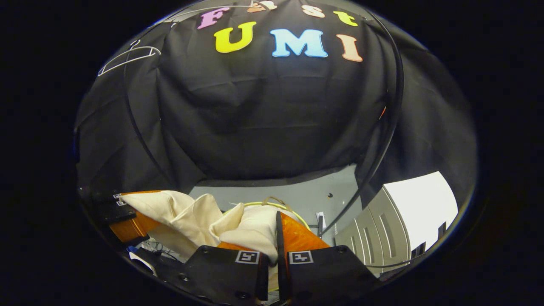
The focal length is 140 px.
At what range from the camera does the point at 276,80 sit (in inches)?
26.63

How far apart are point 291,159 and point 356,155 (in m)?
0.687

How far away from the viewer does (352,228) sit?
1.514 feet

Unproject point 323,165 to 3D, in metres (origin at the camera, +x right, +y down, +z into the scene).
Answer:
(0.476, 0.103, 1.233)

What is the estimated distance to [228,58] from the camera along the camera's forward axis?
0.543 metres

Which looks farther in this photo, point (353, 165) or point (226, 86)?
point (353, 165)

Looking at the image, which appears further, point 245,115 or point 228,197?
point 228,197

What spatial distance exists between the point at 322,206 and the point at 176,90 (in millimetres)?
1454

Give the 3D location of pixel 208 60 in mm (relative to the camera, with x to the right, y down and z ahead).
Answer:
(-373, -632, 531)

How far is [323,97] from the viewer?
2.499ft

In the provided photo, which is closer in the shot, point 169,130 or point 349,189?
point 169,130

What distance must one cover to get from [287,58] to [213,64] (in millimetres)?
426

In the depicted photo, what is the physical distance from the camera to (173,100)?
652 mm

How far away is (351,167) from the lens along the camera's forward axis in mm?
1288

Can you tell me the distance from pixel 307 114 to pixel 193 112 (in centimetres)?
76.6

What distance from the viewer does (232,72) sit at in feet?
2.014

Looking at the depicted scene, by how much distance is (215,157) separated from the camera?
105.4 cm
